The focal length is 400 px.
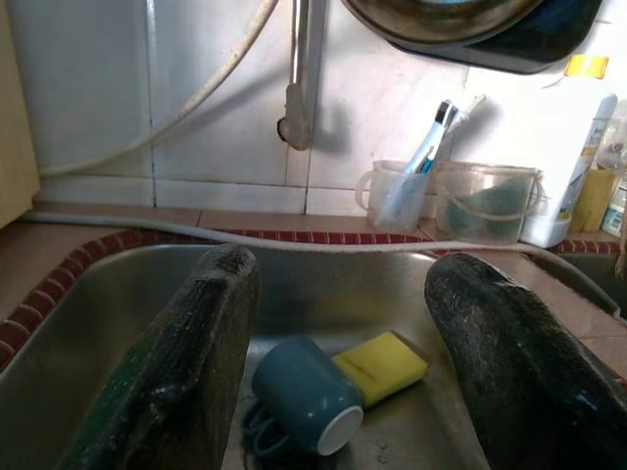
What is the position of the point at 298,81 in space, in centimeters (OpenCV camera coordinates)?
(-2.0, -16.8, 43.1)

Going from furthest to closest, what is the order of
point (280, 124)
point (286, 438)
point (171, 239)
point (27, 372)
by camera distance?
point (280, 124), point (171, 239), point (286, 438), point (27, 372)

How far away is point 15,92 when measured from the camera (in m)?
0.373

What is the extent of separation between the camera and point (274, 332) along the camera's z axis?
1.556 feet

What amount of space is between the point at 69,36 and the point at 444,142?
44.9 cm

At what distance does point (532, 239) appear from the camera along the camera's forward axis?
49.9 cm

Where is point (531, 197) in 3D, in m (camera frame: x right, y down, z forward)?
(0.268, -0.047, 0.490)

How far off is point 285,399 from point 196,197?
0.264 meters

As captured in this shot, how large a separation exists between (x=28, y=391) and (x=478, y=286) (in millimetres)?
293

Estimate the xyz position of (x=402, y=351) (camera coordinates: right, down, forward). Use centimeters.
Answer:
(10.3, 14.1, 47.5)

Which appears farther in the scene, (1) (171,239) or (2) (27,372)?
(1) (171,239)

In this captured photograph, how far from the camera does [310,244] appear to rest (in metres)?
0.441

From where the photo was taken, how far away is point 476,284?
8.4cm

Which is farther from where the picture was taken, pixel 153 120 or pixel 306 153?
pixel 306 153

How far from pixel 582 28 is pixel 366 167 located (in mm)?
292

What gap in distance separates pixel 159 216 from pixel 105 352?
0.515ft

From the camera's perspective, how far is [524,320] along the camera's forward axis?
0.069 meters

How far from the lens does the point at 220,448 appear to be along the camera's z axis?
0.073 m

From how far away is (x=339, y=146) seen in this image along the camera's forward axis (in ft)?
1.642

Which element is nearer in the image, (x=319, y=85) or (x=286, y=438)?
(x=286, y=438)

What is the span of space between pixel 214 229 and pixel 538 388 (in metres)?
0.411

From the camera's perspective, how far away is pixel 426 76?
487 millimetres

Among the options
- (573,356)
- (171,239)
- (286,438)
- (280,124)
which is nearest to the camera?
(573,356)
